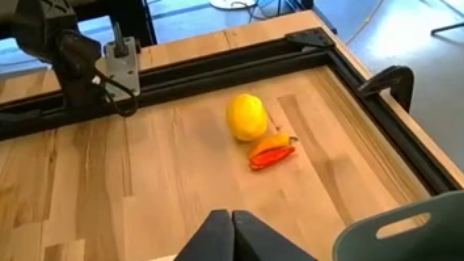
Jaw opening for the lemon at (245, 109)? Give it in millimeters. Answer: 48mm wide.
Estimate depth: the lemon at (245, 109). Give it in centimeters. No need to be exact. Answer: Around 52cm.
